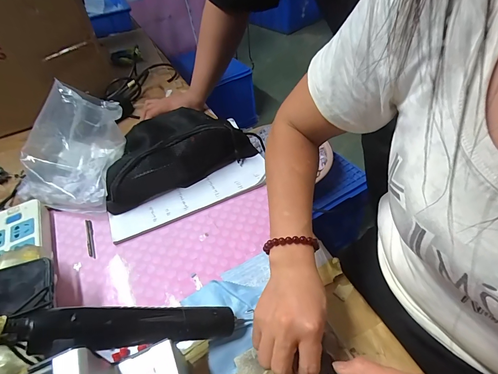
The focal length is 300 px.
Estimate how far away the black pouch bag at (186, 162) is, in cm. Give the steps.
Edges: (106, 190), (248, 133)
Actual size ≈ 28.5 cm
Size in pixels = √((248 − 106)² + (190 − 133)²) = 153 px
Depth = focal length × actual size ÷ size in pixels = 300 × 28.5 ÷ 153 = 55.9 cm
